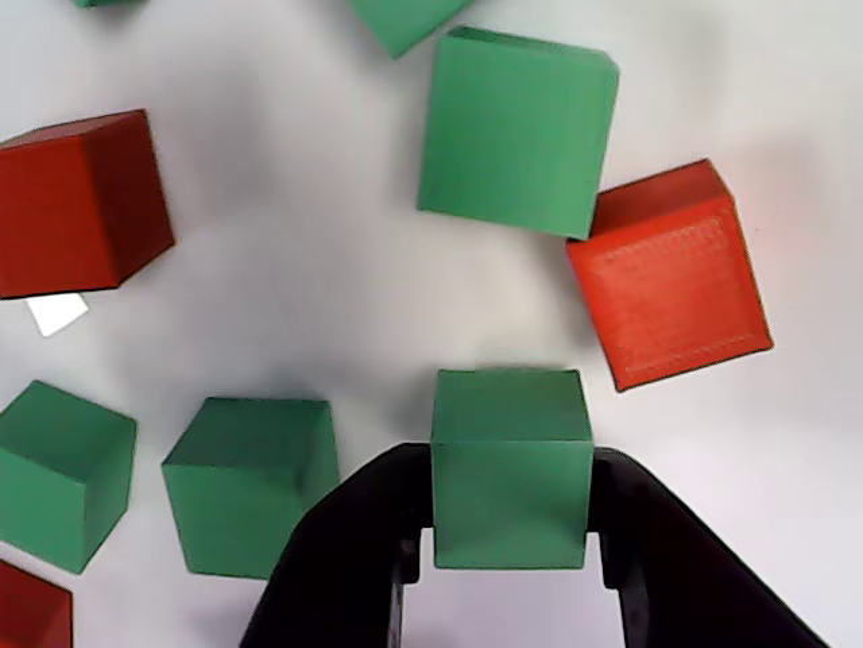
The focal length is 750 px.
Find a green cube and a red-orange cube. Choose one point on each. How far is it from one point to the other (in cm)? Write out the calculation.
Green cube: pixel (519, 108), depth ≈ 8.4 cm
Red-orange cube: pixel (664, 270), depth ≈ 9.3 cm
Difference in the image plane ≈ 2.6 cm
Depth difference = 9.3 − 8.4 = 0.9 cm
Distance = √(difference in the image plane² + depth difference²) = √(2.6² + 0.9²) = 2.8 cm
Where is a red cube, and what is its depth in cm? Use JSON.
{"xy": [85, 223], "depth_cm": 8.6}
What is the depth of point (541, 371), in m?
0.116
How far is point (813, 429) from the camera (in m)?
0.119
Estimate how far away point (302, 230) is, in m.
0.108
